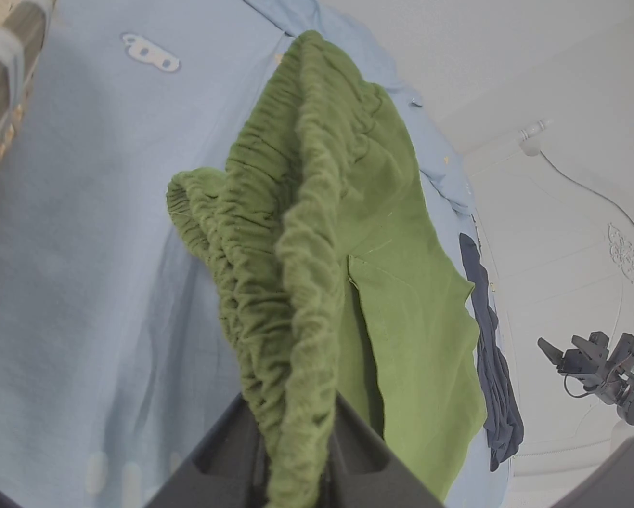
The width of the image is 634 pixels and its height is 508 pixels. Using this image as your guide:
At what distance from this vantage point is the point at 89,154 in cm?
8.4

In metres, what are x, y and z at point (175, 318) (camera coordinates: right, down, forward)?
(-0.059, 0.028, 0.094)

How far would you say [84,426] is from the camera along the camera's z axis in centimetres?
5.3

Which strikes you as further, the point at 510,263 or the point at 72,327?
the point at 510,263

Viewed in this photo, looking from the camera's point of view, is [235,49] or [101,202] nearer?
[101,202]

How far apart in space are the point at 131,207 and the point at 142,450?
0.103m

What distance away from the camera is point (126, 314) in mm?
78

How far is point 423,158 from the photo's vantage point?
1.868 feet

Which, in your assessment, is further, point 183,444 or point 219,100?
point 219,100

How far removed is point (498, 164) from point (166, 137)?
4.580 feet

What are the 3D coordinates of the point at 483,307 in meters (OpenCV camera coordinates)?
(0.421, 0.133, 0.566)

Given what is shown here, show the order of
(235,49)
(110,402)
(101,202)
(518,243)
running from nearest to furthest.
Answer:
(110,402), (101,202), (235,49), (518,243)

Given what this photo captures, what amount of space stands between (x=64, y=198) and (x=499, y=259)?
47.96 inches

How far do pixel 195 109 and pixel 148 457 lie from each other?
0.192 metres

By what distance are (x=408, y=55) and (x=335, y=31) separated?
116.7 centimetres

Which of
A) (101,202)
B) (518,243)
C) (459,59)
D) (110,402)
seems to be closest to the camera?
(110,402)

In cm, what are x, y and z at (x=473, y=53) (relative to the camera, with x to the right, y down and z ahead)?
(94.2, -114.5, 108.0)

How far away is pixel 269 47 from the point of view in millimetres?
248

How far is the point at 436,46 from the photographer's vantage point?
3.557 ft

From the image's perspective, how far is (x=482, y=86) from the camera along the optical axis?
124.9 centimetres

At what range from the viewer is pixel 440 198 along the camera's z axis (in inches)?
25.68

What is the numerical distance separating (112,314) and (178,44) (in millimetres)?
212

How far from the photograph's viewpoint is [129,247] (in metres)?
0.088
